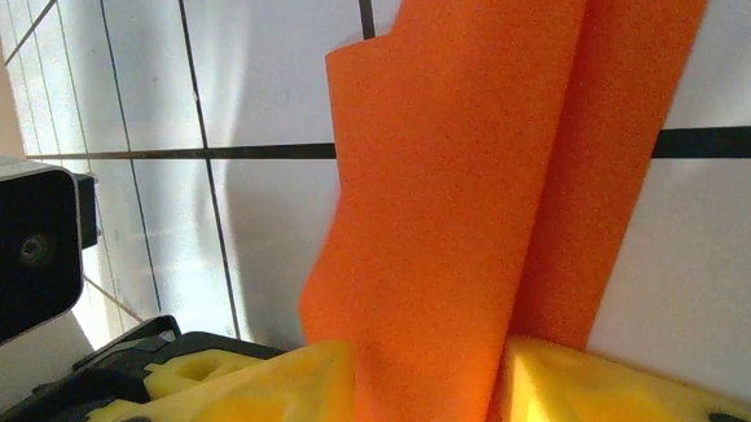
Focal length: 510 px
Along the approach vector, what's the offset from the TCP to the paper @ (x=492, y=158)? 12 mm
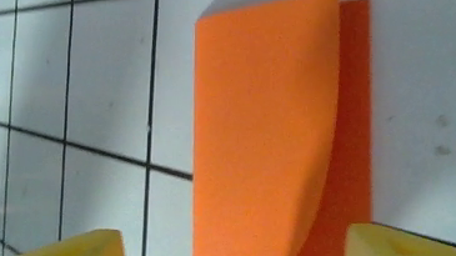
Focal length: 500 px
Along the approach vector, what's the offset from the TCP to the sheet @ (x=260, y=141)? 116 mm
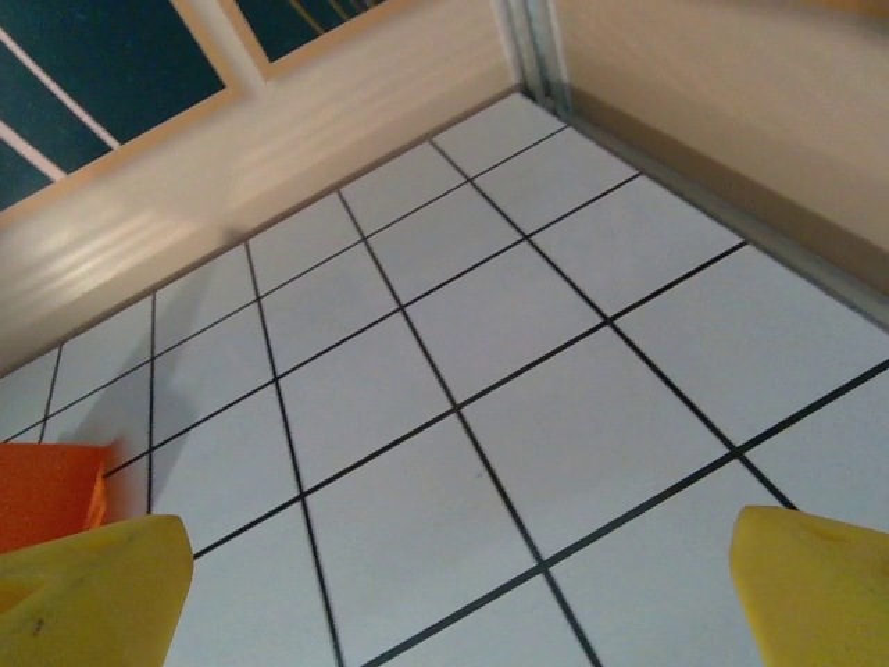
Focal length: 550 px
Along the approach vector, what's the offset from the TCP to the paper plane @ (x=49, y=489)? 194 mm
